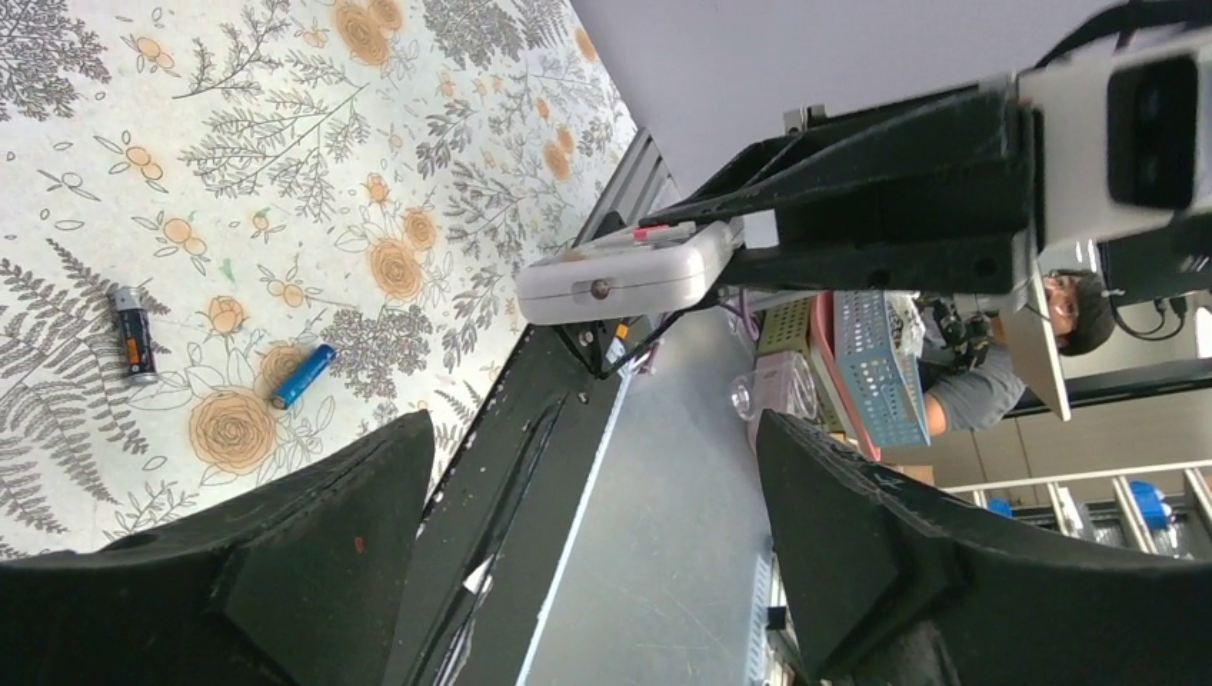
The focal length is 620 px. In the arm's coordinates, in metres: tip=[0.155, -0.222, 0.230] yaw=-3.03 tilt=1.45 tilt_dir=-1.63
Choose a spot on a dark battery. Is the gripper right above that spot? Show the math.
Dark battery: at (133, 333)
Going straight down, the gripper lands at: (180, 531)
Error right in the picture ≈ -0.045 m
Error up in the picture ≈ 0.073 m
Picture right, in the arm's axes = (cos(yaw), sin(yaw)) = (cos(-3.03), sin(-3.03)) = (-0.994, -0.111)
Picture up, in the arm's axes = (-sin(yaw), cos(yaw)) = (0.111, -0.994)
Move = error right × picture right + error up × picture up = -0.045 × (-0.994, -0.111) + 0.073 × (0.111, -0.994) = (0.053, -0.068) m
New position = tip + move = (0.155, -0.222) + (0.053, -0.068) = (0.208, -0.290) m
Distance to move = √(0.053² + (-0.068)²) = 0.086 m
Lined up (within 0.02 m)? 0.086 ≥ 0.02, so no
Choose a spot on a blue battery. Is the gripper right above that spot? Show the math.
Blue battery: at (305, 375)
Going straight down, the gripper lands at: (180, 531)
Error right in the picture ≈ 0.032 m
Error up in the picture ≈ 0.084 m
Picture right, in the arm's axes = (cos(yaw), sin(yaw)) = (cos(-3.03), sin(-3.03)) = (-0.994, -0.111)
Picture up, in the arm's axes = (-sin(yaw), cos(yaw)) = (0.111, -0.994)
Move = error right × picture right + error up × picture up = 0.032 × (-0.994, -0.111) + 0.084 × (0.111, -0.994) = (-0.022, -0.087) m
New position = tip + move = (0.155, -0.222) + (-0.022, -0.087) = (0.133, -0.309) m
Distance to move = √((-0.022)² + (-0.087)²) = 0.090 m
Lined up (within 0.02 m)? 0.090 ≥ 0.02, so no
